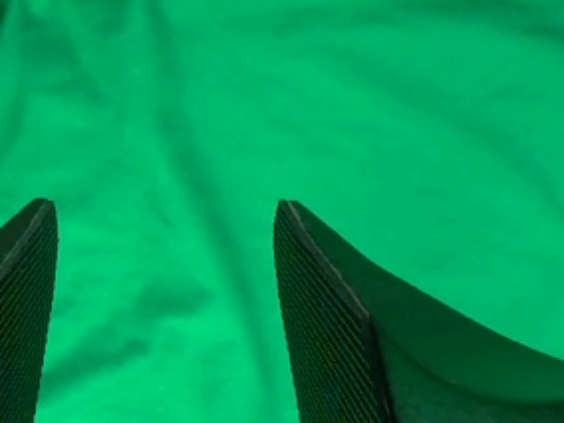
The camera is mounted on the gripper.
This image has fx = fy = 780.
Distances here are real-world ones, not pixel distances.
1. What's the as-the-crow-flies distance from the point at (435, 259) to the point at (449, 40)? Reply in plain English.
About 9.6 cm, straight-line.
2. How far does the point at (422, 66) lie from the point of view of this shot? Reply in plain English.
Depth: 30.5 cm.
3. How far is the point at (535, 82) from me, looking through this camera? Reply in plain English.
It's about 31.7 cm away.
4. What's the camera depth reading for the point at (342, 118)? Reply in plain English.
Its depth is about 31.0 cm.
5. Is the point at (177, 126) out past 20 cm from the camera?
yep
